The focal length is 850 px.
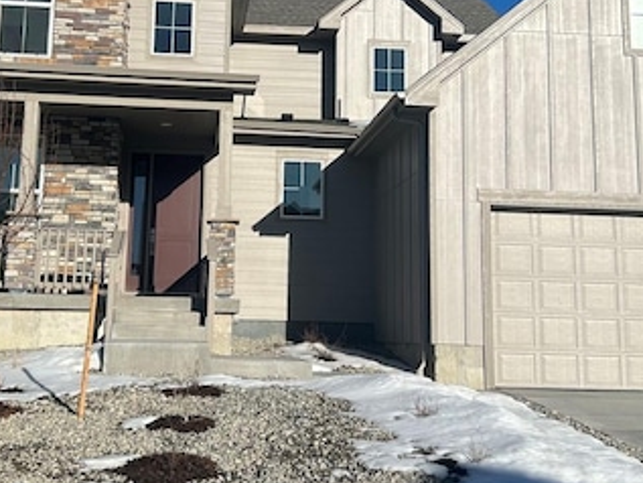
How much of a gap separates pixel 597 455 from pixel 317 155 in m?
9.09

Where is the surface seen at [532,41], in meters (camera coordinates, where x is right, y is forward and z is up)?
(2.75, 11.11, 2.63)

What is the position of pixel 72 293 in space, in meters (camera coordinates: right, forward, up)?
(-3.36, 11.34, -0.69)

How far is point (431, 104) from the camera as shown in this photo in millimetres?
10645

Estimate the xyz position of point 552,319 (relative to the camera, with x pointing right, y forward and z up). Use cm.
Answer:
(286, 1094, -95)

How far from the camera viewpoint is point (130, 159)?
14306 millimetres

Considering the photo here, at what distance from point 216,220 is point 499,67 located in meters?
4.22

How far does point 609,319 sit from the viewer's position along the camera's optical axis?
11.0 metres

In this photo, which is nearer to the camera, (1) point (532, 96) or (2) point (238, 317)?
(1) point (532, 96)

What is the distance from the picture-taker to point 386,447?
7003 mm

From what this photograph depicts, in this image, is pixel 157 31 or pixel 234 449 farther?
pixel 157 31

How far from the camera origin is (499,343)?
1080 centimetres

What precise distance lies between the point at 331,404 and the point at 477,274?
3011 mm

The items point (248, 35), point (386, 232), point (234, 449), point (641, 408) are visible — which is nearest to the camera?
point (234, 449)

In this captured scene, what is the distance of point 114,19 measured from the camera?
12.9 m

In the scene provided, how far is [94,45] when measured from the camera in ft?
41.8

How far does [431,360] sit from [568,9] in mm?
4954

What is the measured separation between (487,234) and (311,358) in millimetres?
2963

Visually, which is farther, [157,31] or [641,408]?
[157,31]

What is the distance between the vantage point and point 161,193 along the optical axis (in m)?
14.6

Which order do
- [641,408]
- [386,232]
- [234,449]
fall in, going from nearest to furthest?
[234,449], [641,408], [386,232]

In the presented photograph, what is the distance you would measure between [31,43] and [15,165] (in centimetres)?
203

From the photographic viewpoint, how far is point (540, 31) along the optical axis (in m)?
11.1
